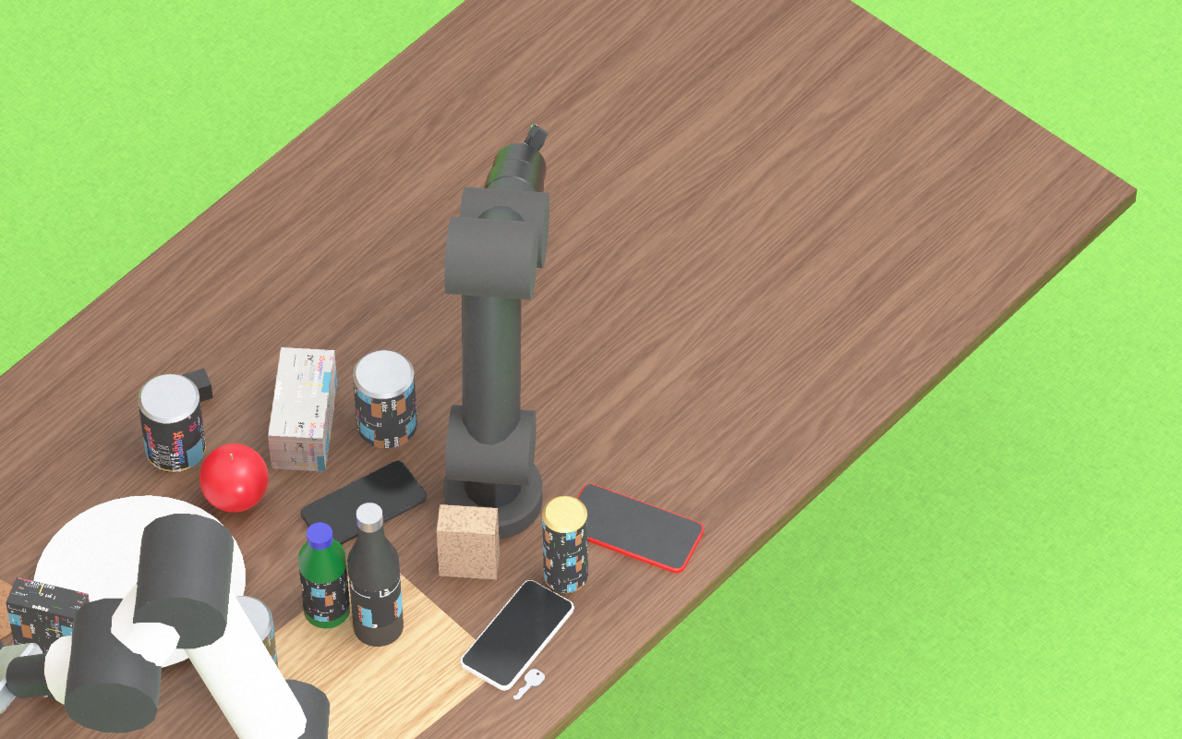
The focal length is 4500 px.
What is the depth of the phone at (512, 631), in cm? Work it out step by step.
Physical size ≈ 7.0 cm
Opposite edges: (495, 617), (539, 653)
Size in pixels = √((539 − 495)² + (653 − 617)²) = 57 px
Depth = focal length × physical size ÷ size in pixels = 4500 × 7.0 ÷ 57 = 552.6 cm
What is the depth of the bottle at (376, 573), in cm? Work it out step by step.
Physical size ≈ 5.8 cm
Opposite edges: (349, 576), (399, 572)
Size in pixels = √((399 − 349)² + (576 − 572)²) = 50 px
Depth = focal length × physical size ÷ size in pixels = 4500 × 5.8 ÷ 50 = 522.0 cm
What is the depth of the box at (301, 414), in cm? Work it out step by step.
Physical size ≈ 15.1 cm
Opposite edges: (294, 470), (311, 349)
Size in pixels = √((311 − 294)² + (470 − 349)²) = 122 px
Depth = focal length × physical size ÷ size in pixels = 4500 × 15.1 ÷ 122 = 557.0 cm
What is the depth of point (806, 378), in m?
5.567
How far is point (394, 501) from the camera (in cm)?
544.9
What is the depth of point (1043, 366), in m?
6.655
